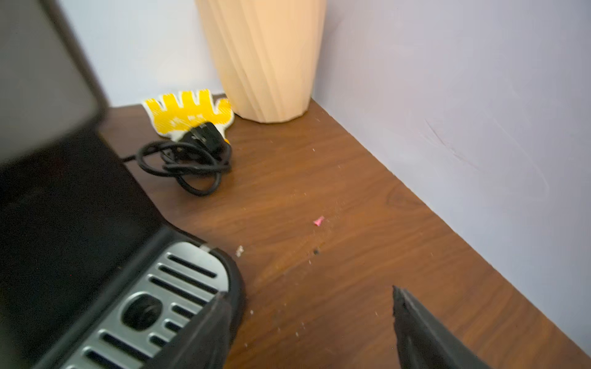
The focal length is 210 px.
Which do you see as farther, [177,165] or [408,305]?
[177,165]

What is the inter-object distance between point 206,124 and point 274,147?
10.0 cm

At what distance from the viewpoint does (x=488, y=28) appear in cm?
19.0

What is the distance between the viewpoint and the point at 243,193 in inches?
10.12

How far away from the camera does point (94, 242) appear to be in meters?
0.131

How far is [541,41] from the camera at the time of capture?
16.1 centimetres

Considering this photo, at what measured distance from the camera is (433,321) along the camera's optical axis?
7.2 centimetres

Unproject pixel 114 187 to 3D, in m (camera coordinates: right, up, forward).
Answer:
(-0.123, -0.001, 0.134)

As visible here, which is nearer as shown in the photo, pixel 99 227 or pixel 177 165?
pixel 99 227

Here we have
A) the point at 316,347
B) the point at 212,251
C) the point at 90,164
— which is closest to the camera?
the point at 90,164

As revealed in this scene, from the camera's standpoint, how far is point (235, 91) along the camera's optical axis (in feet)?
1.086

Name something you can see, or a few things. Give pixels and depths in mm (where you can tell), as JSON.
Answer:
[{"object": "coiled cord", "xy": [185, 165]}, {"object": "black coffee machine", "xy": [64, 224], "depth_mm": 115}]

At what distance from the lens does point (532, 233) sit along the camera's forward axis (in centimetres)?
18.5

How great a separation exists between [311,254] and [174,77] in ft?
1.431

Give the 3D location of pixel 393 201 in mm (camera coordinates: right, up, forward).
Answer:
(113, -19, 260)

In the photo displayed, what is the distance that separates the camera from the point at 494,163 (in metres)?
0.204

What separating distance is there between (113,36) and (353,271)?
0.510 meters

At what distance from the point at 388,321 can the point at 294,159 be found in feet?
0.706
